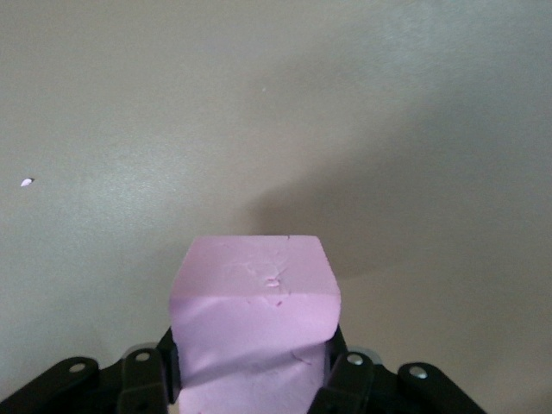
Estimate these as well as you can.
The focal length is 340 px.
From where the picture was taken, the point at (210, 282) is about 13.1 cm away.
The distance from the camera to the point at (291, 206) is 22.6 cm.
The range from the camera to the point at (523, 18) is 20.1 cm.
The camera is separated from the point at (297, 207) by 22.6 cm.
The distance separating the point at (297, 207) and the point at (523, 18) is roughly 17.8 cm.
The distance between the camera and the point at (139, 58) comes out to 20.3 cm.
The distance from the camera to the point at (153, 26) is 19.9 cm.
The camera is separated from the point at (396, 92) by 21.0 cm.
